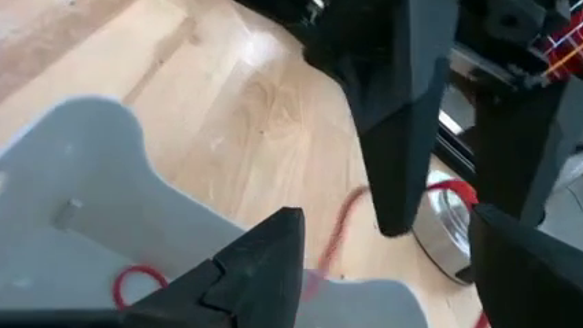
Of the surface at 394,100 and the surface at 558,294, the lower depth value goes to the surface at 558,294.
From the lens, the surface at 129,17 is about 348mm away.
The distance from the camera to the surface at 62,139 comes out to 169mm.
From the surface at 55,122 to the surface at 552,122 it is 168mm.
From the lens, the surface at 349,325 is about 242mm away.
